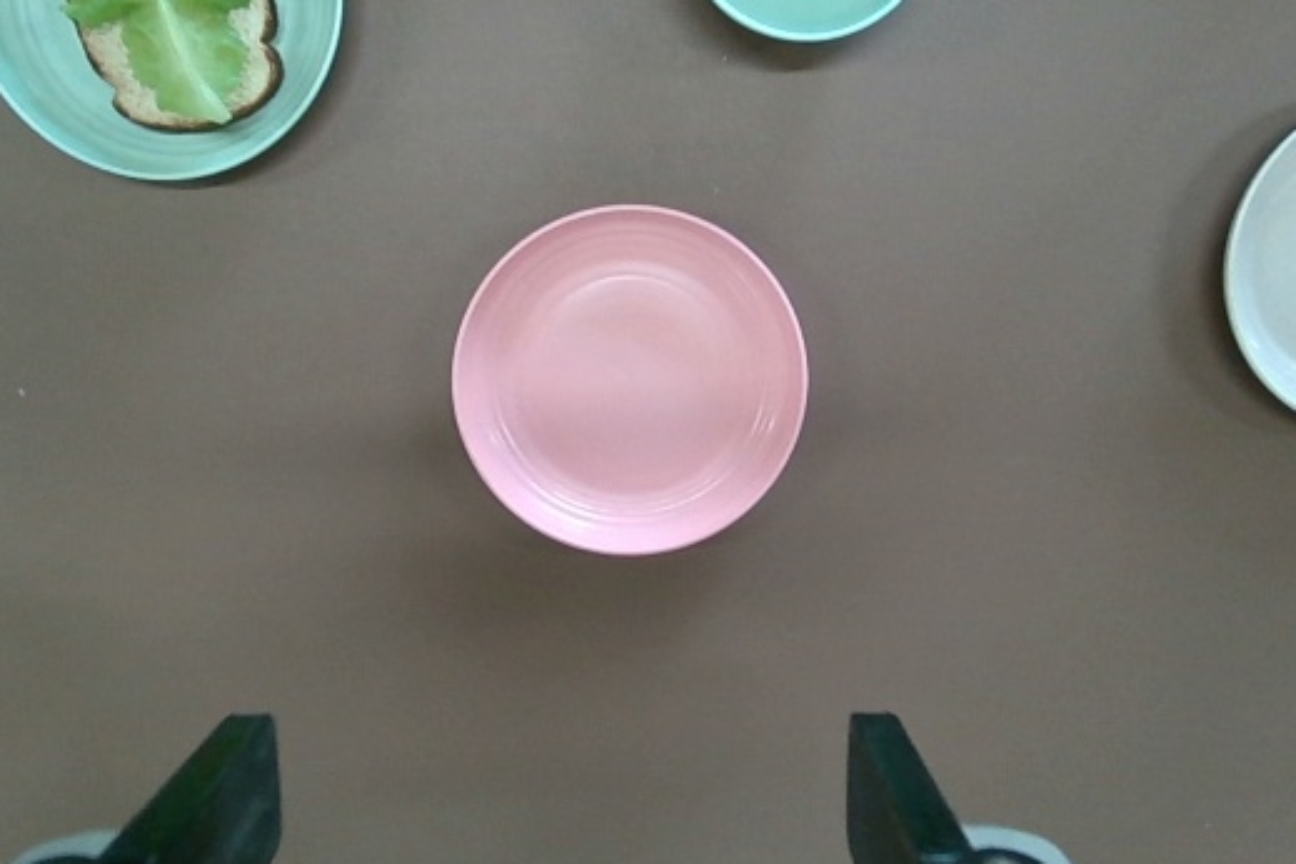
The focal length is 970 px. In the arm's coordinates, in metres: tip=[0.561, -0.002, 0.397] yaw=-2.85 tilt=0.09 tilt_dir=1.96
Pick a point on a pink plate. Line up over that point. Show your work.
Pink plate: pixel (630, 378)
Spot straight below the gripper: (603, 354)
Error right in the image ≈ 0.016 m
Error up in the image ≈ -0.013 m
Image right, in the arm's axes = (cos(yaw), sin(yaw)) = (cos(-2.85), sin(-2.85)) = (-0.958, -0.287)
Image up, in the arm's axes = (-sin(yaw), cos(yaw)) = (0.287, -0.958)
Move = error right · image right + error up · image up = 0.016 · (-0.958, -0.287) + (-0.013) · (0.287, -0.958) = (-0.019, 0.008) m
Target = tip + move = (0.561, -0.002) + (-0.019, 0.008) = (0.542, 0.006) m
Distance to move = √((-0.019)² + 0.008²) = 0.021 m
Lined up already (within 0.02 m)? 0.021 ≥ 0.02, so no
